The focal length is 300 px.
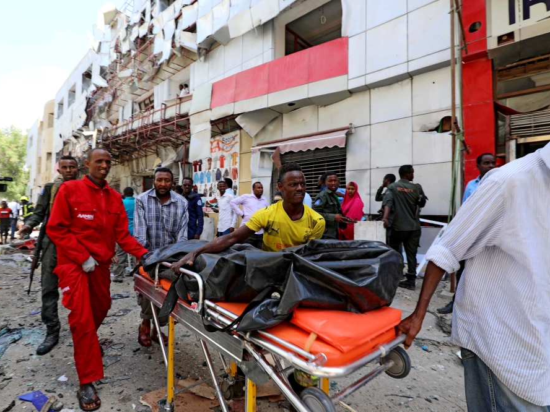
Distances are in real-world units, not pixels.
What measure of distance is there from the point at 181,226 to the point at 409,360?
271cm

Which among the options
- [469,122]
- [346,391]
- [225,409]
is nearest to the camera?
[346,391]

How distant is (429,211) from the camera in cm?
621

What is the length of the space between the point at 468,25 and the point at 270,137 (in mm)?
5351

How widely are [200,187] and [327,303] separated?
10.7 metres

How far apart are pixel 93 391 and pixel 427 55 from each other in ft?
24.8

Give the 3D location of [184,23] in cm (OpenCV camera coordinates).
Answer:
(-344, -692, 1111)

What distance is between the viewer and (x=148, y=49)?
13955 mm

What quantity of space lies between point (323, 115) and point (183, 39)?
6744mm

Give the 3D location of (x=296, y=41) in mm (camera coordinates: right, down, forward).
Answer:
(676, -5323, 9642)

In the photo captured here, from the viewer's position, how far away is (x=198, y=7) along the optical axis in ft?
35.0

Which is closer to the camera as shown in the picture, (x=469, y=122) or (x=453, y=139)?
(x=453, y=139)

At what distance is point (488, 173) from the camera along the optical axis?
1275mm

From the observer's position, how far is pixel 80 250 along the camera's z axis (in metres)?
2.42

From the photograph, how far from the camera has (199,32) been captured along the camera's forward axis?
10421 mm

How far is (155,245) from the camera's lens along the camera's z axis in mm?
3271

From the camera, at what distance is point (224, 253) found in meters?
2.09

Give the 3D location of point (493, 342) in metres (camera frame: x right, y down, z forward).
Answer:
(0.86, 0.54, 1.22)

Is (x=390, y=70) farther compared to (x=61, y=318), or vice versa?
(x=390, y=70)

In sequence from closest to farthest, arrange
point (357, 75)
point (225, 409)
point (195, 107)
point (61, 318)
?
point (225, 409), point (61, 318), point (357, 75), point (195, 107)

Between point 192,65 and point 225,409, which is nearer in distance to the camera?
point 225,409

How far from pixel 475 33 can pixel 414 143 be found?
2.17 m

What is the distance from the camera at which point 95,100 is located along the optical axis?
1914 cm
